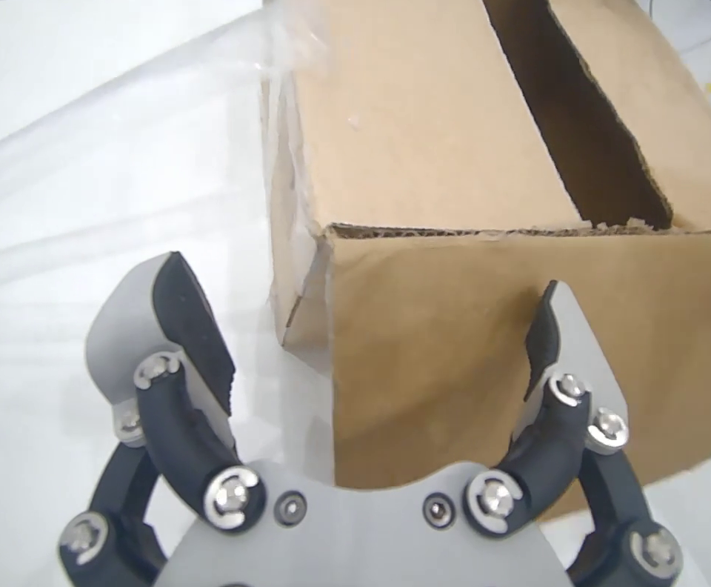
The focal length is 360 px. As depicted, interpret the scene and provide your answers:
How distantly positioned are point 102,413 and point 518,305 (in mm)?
233

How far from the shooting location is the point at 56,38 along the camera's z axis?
281mm

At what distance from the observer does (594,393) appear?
0.267 ft

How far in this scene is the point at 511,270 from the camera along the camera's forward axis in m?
0.112

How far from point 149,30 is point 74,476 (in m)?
0.374

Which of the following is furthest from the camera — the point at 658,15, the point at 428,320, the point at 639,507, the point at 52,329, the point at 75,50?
the point at 658,15

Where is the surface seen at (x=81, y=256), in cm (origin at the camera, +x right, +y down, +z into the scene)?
(-18.5, -2.4, 23.4)

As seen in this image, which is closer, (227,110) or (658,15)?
(227,110)

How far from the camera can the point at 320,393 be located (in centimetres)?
24.7

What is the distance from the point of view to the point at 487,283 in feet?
0.364

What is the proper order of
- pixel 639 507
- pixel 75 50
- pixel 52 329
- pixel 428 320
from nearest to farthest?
pixel 639 507 < pixel 428 320 < pixel 52 329 < pixel 75 50

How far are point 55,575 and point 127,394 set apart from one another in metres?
0.188

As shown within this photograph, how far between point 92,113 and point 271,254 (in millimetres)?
190

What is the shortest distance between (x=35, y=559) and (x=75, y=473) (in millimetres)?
43

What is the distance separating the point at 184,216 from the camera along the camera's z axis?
26.2 cm

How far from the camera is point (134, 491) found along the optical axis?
0.259 feet

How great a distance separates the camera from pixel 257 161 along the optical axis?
294mm

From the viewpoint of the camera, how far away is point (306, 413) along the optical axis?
24.0 cm

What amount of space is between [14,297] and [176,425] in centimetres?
22.8

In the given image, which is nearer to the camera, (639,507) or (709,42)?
(639,507)

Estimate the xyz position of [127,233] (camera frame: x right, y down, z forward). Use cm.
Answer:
(-16.3, -4.2, 24.7)

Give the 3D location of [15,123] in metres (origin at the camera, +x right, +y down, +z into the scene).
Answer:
(-0.261, -0.129, 0.250)

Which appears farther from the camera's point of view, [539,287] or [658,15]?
[658,15]
